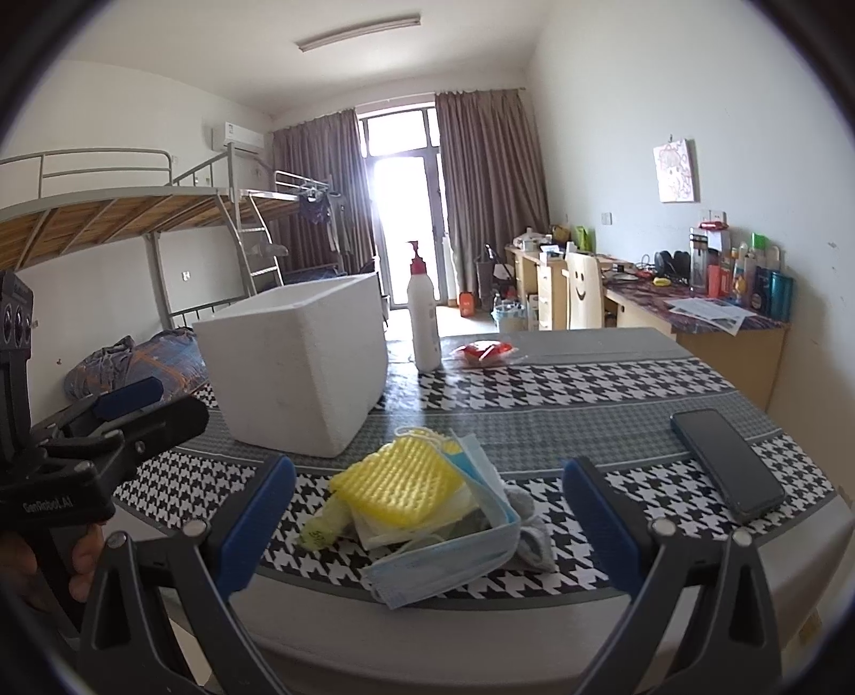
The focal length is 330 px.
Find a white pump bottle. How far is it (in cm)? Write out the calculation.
Position in the image: (421, 316)
Endpoints: (415, 241), (428, 372)
Span in pixels = sqrt((428 - 415)**2 + (372 - 241)**2) = 132 px
Actual span ~ 19.8 cm
Distance from the camera = focal length * actual span / span in pixels = 330 * 19.8 / 132 = 49.5 cm
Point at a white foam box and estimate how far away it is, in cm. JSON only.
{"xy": [300, 352], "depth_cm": 27.7}
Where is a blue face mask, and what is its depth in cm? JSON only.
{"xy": [455, 556], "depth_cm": 16.3}
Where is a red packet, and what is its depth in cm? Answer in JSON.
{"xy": [483, 352], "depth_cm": 49.9}
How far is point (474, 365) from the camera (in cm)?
51.1
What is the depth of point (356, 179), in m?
3.421
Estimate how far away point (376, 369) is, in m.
0.406
